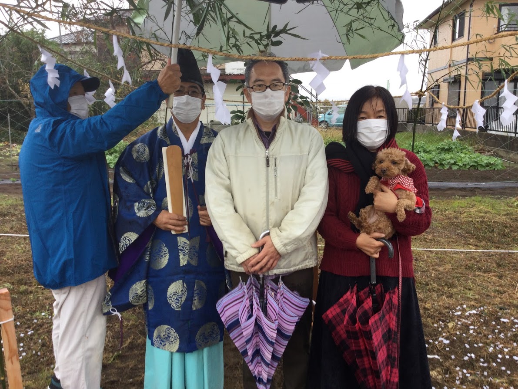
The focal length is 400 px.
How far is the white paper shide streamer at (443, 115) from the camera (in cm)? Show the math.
Endpoints: (444, 102), (438, 130)
Physical span ≈ 18.5 cm
Apparent span = √((444 - 438)² + (130 - 102)²) = 29 px
Depth = focal length × physical span / apparent span = 400 × 18.5 / 29 = 255.2 cm
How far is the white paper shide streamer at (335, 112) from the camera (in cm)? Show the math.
Endpoints: (334, 102), (332, 124)
Physical span ≈ 17.0 cm
Apparent span = √((334 - 332)² + (124 - 102)²) = 22 px
Depth = focal length × physical span / apparent span = 400 × 17.0 / 22 = 309.1 cm
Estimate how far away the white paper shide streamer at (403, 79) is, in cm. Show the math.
Endpoints: (401, 54), (409, 109)
Physical span ≈ 26.4 cm
Apparent span = √((409 - 401)² + (109 - 54)²) = 56 px
Depth = focal length × physical span / apparent span = 400 × 26.4 / 56 = 188.6 cm
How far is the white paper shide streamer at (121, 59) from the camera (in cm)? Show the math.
Endpoints: (115, 34), (129, 84)
Physical span ≈ 25.6 cm
Apparent span = √((129 - 115)² + (84 - 34)²) = 52 px
Depth = focal length × physical span / apparent span = 400 × 25.6 / 52 = 196.9 cm
